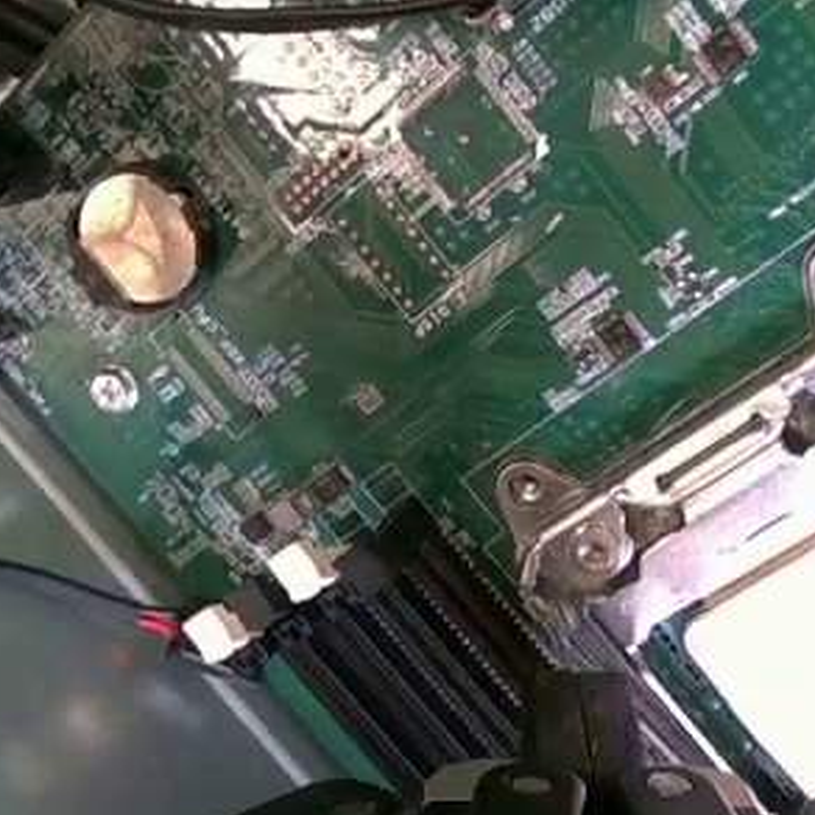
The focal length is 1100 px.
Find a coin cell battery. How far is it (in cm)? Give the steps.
Location: (143, 235)
Edge pixels: (99, 179), (188, 290)
Size in pixels = sqrt((188 - 99)**2 + (290 - 179)**2) = 142 px
True size ~ 2.1 cm
Distance from the camera = focal length * true size / size in pixels = 1100 * 2.1 / 142 = 16.3 cm
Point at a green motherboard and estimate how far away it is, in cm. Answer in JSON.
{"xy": [520, 177], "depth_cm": 15.4}
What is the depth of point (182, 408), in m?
0.180
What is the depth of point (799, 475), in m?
0.150
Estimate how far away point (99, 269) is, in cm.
16.9
